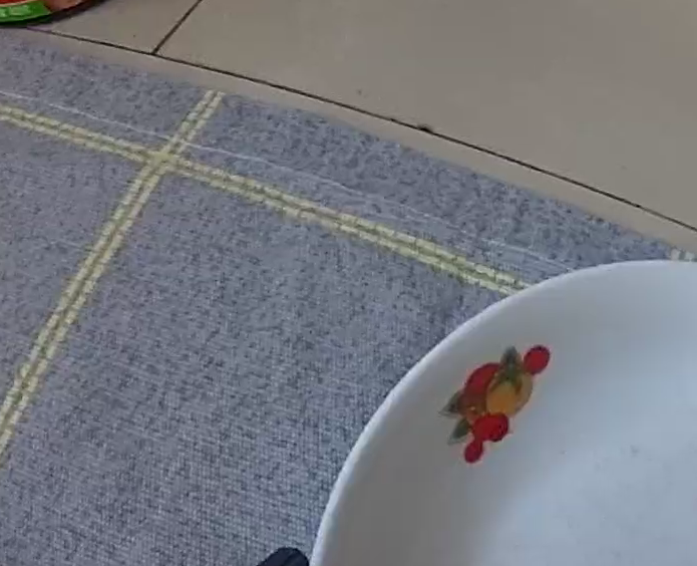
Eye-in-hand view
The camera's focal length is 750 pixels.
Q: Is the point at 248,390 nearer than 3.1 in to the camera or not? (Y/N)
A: N
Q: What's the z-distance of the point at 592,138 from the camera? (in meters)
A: approx. 0.233 m
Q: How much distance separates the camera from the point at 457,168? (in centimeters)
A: approx. 22.3 cm
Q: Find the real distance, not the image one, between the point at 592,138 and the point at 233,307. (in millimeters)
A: approx. 126 mm
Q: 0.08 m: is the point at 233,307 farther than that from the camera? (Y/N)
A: Y
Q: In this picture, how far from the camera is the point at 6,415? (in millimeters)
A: approx. 183 mm
